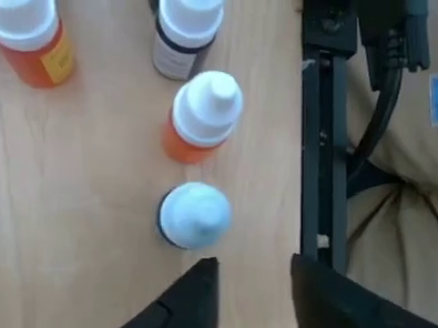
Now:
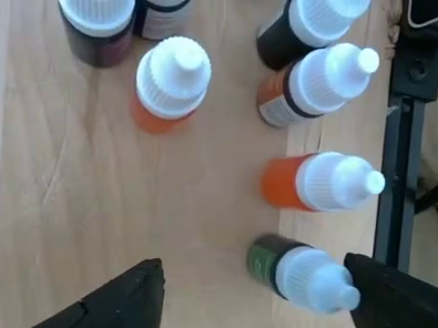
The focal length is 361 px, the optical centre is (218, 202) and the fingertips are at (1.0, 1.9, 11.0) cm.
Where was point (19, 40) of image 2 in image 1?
out of view
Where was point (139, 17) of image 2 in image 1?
out of view
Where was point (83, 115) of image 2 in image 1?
out of view
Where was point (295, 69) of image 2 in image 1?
[160, 3]
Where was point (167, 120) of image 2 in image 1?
[24, 53]
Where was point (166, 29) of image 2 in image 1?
out of view
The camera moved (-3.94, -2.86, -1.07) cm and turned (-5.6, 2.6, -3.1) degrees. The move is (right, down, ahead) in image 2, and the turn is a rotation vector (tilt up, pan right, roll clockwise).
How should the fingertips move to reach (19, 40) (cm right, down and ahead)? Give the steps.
In image 1: out of view, so can't triangulate
Depth by eye: about 10.6 cm
Right of the camera = (x - centre x) * depth / focal length = (19 - 218) * 10.6 / 361 = -5.8 cm
Down from the camera = (y - centre y) * depth / focal length = (40 - 202) * 10.6 / 361 = -4.8 cm
Offset = (right, down, depth) - fingertips = (-5.8, -4.8, 10.6) - (1.0, 1.9, 11.0) = (-6.8, -6.7, -0.4) cm
Would closing now pinch that exact spot? no
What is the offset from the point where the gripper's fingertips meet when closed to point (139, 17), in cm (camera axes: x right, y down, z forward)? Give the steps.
In image 1: out of view, so can't triangulate
Depth by eye: about 10.1 cm
Right of the camera = (x - centre x) * depth / focal length = (139 - 218) * 10.1 / 361 = -2.2 cm
Down from the camera = (y - centre y) * depth / focal length = (17 - 202) * 10.1 / 361 = -5.2 cm
Offset = (right, down, depth) - fingertips = (-2.2, -5.2, 10.1) - (1.0, 1.9, 11.0) = (-3.2, -7.1, -0.9) cm
Would closing now pinch that exact spot? no
